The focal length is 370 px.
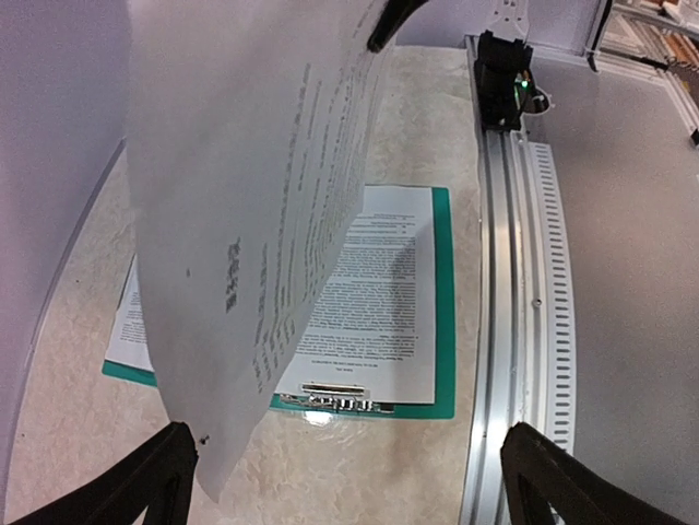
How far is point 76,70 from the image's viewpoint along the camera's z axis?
0.55 meters

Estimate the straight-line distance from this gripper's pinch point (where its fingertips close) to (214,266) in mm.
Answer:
63

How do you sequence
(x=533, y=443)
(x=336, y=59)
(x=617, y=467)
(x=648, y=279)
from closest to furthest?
(x=533, y=443) < (x=336, y=59) < (x=617, y=467) < (x=648, y=279)

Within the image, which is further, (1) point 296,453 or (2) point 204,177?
(1) point 296,453

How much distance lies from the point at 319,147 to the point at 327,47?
43 mm

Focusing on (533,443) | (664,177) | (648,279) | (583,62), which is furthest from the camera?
(583,62)

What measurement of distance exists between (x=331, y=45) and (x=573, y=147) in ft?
1.92

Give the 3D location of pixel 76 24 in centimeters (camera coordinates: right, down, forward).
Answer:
(-54.5, -47.0, 51.1)

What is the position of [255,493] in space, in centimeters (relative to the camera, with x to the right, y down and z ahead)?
(-10.7, 27.6, 36.7)

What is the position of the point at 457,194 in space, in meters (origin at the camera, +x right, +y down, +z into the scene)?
(0.159, -0.091, 0.515)

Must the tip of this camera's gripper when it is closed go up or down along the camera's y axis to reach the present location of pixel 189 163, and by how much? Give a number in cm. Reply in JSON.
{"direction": "up", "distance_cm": 7.2}

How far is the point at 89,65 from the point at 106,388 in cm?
63.2

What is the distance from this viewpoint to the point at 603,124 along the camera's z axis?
0.55 m

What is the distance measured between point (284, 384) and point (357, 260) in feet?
0.59

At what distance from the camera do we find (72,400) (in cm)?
44.0

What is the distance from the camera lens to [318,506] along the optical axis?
0.35 metres

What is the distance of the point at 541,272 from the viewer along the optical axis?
444 mm

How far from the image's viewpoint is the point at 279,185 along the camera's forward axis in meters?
0.12

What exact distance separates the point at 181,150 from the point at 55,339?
65.0 cm

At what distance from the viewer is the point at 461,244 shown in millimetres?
479

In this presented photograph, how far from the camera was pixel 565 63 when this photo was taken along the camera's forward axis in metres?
0.64

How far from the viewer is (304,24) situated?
8.8 centimetres

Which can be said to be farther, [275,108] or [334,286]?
[334,286]

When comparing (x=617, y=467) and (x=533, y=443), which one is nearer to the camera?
(x=533, y=443)

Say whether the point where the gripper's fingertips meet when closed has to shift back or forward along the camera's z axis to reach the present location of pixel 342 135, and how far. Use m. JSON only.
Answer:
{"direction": "forward", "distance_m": 0.074}

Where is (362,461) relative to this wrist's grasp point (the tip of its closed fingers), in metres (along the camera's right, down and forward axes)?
(0.017, 0.174, 0.281)

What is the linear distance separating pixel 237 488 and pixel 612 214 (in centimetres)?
64.0
